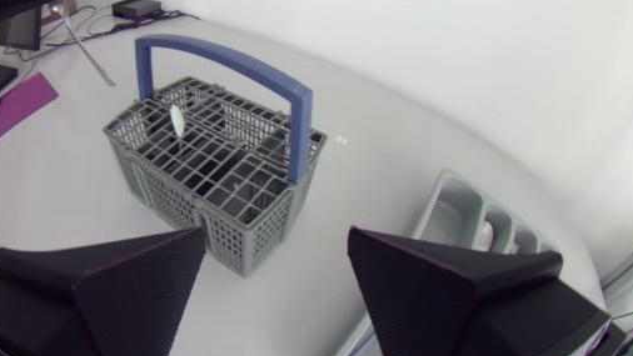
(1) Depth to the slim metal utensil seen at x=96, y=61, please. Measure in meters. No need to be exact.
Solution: ~0.56 m.
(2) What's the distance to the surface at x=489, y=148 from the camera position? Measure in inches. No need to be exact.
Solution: ~24 in.
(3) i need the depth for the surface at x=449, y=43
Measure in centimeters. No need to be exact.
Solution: ~54 cm.
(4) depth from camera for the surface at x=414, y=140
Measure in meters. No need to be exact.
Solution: ~0.55 m.
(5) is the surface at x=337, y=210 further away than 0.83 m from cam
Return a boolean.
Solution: False
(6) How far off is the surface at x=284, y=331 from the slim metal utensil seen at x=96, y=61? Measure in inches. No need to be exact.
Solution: ~31 in.
